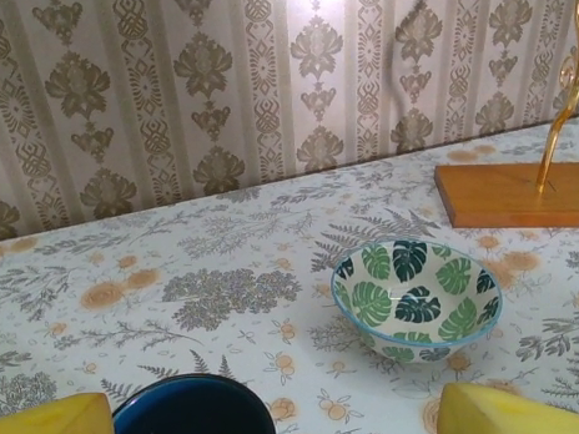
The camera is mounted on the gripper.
Q1. What's the straight distance from the gold stand at (542,193) over to the green-patterned bowl at (416,296)?
A1. 0.235 m

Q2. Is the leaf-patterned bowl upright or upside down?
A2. Upright and empty

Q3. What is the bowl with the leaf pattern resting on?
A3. The bowl is on a table surface with a floral and fern print.

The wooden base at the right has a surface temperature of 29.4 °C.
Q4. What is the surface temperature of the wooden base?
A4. 29.4 °C

Q5. Find the difference in distance from the camera, the surface at (126,101) versus the surface at (242,299).
A5. 0.107 m

Q6. What is the direct line distance between the surface at (444,371) and the surface at (469,314)?
A6. 0.047 m

Q7. Which is at a greater distance from the camera, the gold stand at (542,193) or the green-patterned bowl at (416,296)?
A7. The gold stand

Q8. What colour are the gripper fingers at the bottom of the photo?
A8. Yellow

